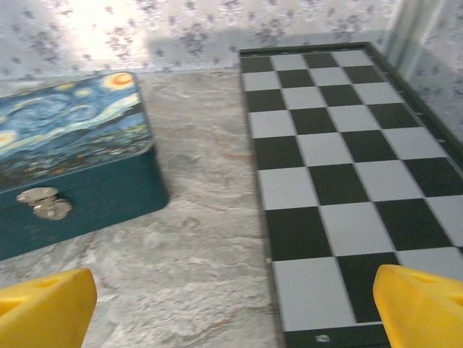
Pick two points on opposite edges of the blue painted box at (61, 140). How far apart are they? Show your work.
Real size ~ 14.1 cm
Edge pixels: (48, 88), (85, 233)
Apparent size = sqrt((85 - 48)**2 + (233 - 88)**2) = 150 px
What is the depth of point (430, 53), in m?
0.392
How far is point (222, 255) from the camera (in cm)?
22.9
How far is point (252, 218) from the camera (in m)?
0.251
